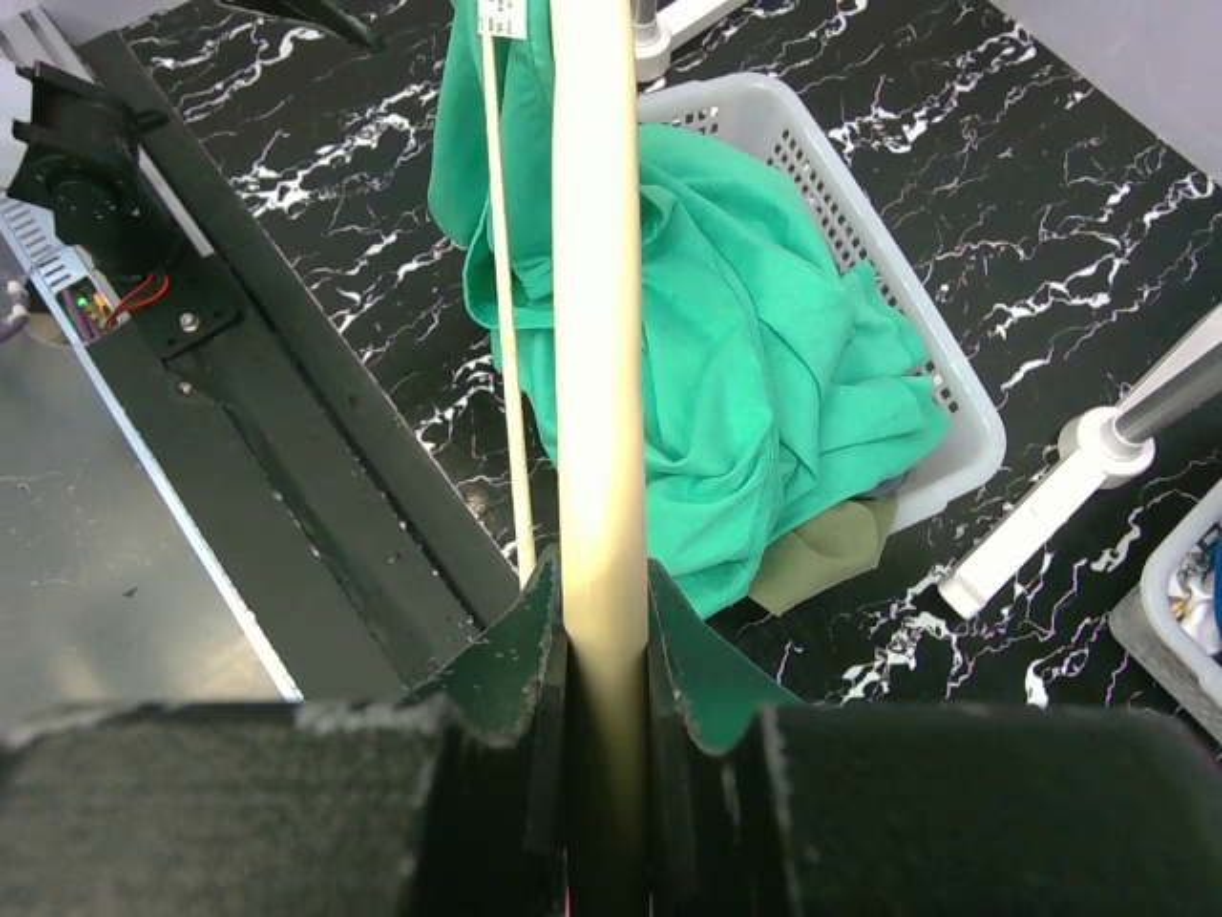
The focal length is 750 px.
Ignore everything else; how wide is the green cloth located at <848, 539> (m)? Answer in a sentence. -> A gripper closing on the green cloth located at <848, 539> needs an opening of about 0.035 meters.
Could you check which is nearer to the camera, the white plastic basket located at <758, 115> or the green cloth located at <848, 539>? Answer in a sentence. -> In the depth comparison of the white plastic basket located at <758, 115> and the green cloth located at <848, 539>, the closer one is the green cloth.
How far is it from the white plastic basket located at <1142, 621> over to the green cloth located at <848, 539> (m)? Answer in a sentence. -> The green cloth located at <848, 539> lies at a distance from the white plastic basket located at <1142, 621> of about 0.227 meters.
